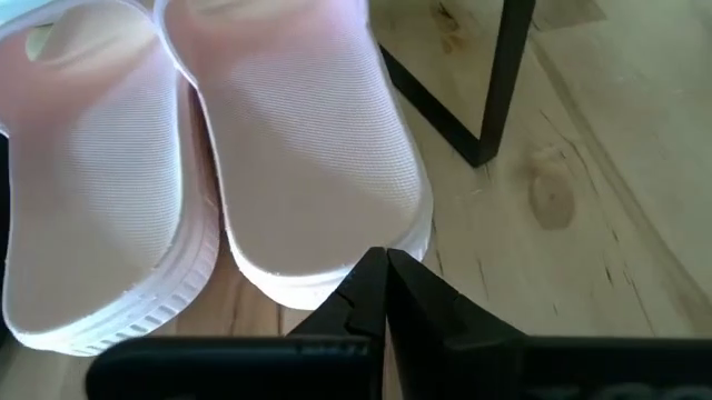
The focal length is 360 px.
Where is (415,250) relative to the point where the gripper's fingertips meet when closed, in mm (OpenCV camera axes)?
(9, -3, 13)

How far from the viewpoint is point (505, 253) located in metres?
0.138

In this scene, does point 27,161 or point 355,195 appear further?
point 27,161

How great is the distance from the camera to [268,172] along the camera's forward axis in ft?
0.456

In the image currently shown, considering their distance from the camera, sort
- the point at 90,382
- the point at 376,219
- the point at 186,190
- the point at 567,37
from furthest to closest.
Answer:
the point at 567,37 > the point at 186,190 > the point at 376,219 > the point at 90,382

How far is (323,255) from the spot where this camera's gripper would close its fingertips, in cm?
2.5

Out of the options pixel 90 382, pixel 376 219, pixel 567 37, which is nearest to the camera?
pixel 90 382

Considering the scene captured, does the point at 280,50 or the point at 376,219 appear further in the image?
the point at 280,50

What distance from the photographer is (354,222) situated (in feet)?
0.404

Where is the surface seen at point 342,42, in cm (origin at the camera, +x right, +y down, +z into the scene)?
(-0.7, -7.1, 15.9)

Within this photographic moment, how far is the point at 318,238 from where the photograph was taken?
123 mm

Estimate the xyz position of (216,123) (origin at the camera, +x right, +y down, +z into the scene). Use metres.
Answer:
(-0.061, -0.034, 0.153)

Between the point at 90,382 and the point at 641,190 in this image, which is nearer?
the point at 90,382

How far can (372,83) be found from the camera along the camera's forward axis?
146 millimetres

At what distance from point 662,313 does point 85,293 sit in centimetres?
19.8

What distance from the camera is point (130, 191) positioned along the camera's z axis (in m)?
0.148

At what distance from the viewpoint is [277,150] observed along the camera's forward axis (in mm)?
142

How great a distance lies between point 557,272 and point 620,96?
0.331 feet

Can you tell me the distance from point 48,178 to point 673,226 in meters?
0.257

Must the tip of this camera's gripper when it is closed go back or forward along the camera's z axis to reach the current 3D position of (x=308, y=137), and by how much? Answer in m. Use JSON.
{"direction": "forward", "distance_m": 0.032}

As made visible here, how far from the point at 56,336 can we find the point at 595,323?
0.590ft

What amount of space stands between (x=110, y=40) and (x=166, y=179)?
91mm

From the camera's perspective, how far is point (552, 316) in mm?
124

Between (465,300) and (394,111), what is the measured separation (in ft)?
0.281

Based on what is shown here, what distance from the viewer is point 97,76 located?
0.590 feet

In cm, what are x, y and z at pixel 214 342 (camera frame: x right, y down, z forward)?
(-1.4, 1.3, 3.4)

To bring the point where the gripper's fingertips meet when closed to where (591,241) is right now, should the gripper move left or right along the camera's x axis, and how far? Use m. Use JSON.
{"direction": "right", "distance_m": 0.078}
